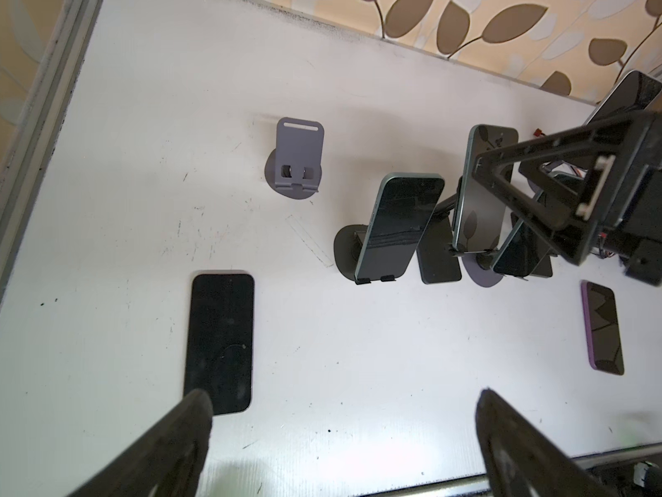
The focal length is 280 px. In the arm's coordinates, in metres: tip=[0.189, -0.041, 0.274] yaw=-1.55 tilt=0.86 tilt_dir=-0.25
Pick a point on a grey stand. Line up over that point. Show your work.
Grey stand: pixel (292, 171)
Where the gripper would land: (276, 373)
Gap right in the image ≈ -0.002 m
Gap up in the image ≈ 0.229 m
Image right, in the arm's axes = (cos(yaw), sin(yaw)) = (cos(-1.55), sin(-1.55)) = (0.021, -1.000)
Image up, in the arm's axes = (-sin(yaw), cos(yaw)) = (1.000, 0.021)
Move = gap right × image right + gap up × image up = -0.002 × (0.021, -1.000) + 0.229 × (1.000, 0.021) = (0.229, 0.007) m
Target = tip + move = (0.189, -0.041) + (0.229, 0.007) = (0.418, -0.034) m
Length of the move = √(0.229² + 0.007²) = 0.229 m
Lined up before the move (within 0.02 m)? 0.229 ≥ 0.02, so no
